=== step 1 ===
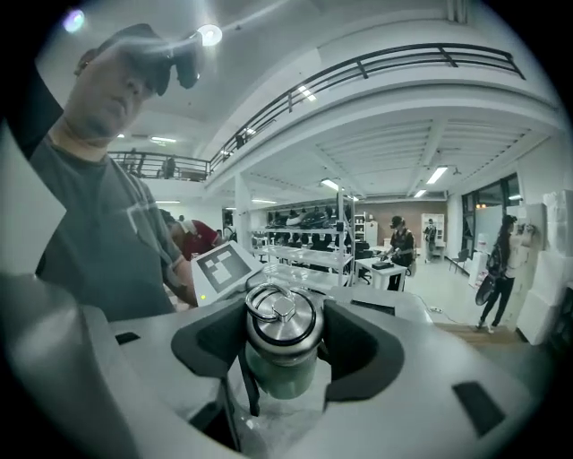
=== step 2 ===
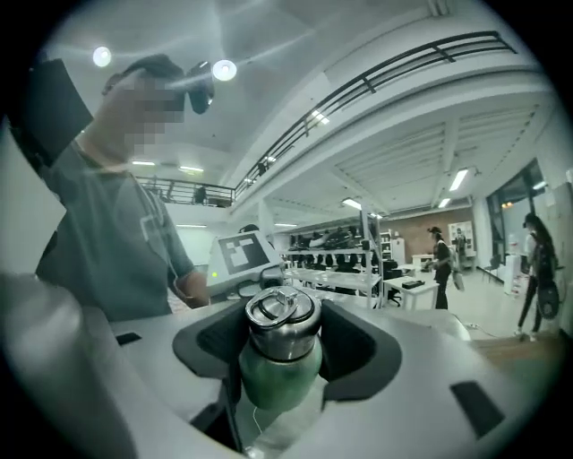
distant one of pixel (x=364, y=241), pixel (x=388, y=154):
Pixel (x=388, y=154)
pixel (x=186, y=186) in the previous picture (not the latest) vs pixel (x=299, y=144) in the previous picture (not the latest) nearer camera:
Pixel (x=299, y=144) in the previous picture (not the latest)
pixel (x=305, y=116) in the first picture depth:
1.43m
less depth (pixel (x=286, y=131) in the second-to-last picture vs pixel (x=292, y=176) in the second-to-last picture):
Pixel (x=286, y=131) in the second-to-last picture
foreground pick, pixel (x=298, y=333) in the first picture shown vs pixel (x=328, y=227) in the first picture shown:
Pixel (x=298, y=333) in the first picture shown
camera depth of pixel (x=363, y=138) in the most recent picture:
1.23m
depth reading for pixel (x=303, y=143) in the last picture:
1.82m
